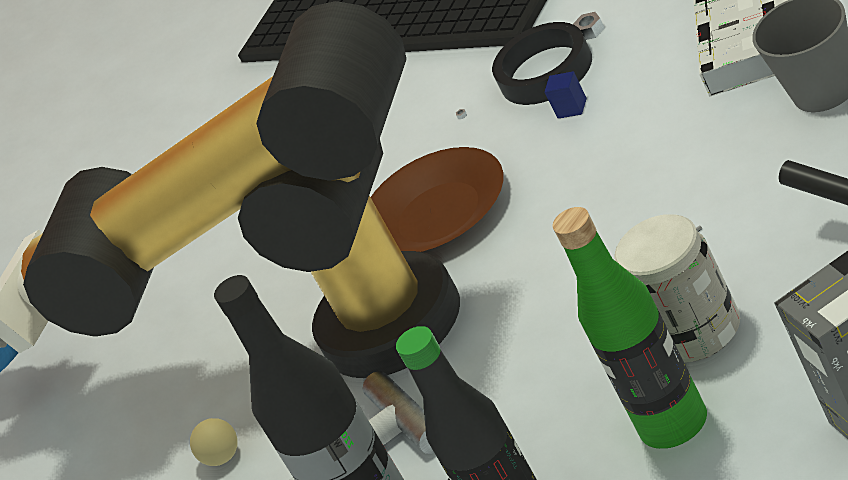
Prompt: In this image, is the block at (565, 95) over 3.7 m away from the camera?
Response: No

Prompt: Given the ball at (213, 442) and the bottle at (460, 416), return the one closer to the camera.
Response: The bottle

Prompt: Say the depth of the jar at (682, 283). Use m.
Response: Roughly 2.20 m

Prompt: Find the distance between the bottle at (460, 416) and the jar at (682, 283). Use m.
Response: Roughly 0.24 m

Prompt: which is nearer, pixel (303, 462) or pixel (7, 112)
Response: Pixel (303, 462)

